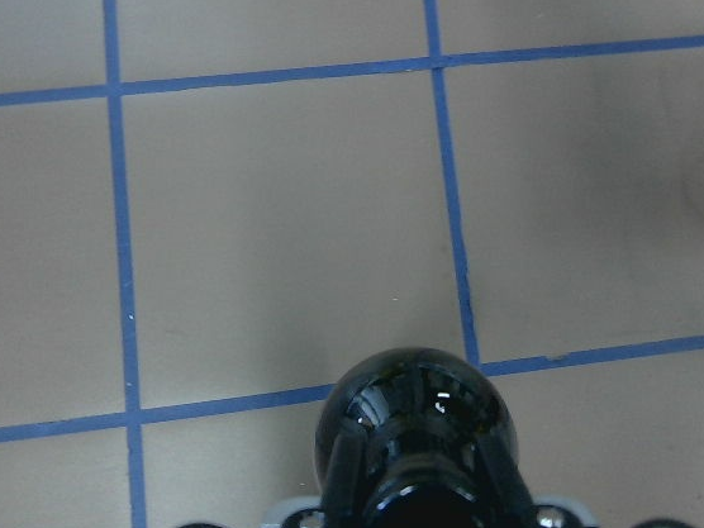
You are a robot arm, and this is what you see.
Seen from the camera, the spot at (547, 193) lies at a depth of 0.44 meters.
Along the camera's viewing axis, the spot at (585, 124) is 0.45 meters out.
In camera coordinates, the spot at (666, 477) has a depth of 0.42 meters.
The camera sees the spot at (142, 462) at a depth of 0.41 meters.
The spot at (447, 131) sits 0.45 meters from the camera.
